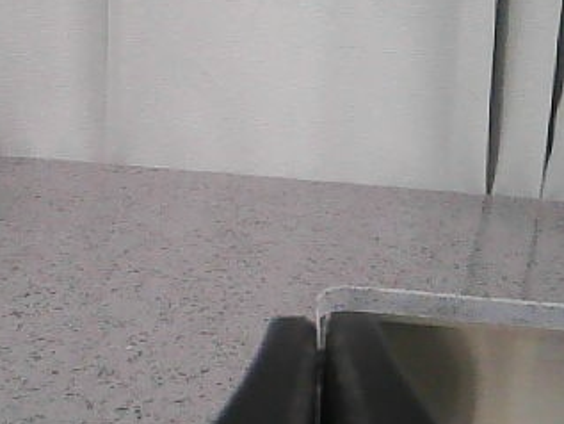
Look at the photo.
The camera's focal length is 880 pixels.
Prompt: What distance separates the spot at pixel (372, 182) from the camera?
Response: 624 millimetres

Prompt: How far from the camera would you say the spot at pixel (209, 375) is?
Response: 373 millimetres

Prompt: i need the depth for the spot at pixel (88, 202)
Response: 544 millimetres

Prompt: what is distance of the spot at pixel (88, 161) to the camera
Response: 617 millimetres

Prompt: Quick one: the spot at pixel (477, 47) nearer the lens than the spot at pixel (333, 287)?
Response: no

Prompt: In this image, is the spot at pixel (536, 378) over 300 millimetres away from the camera?
Response: yes

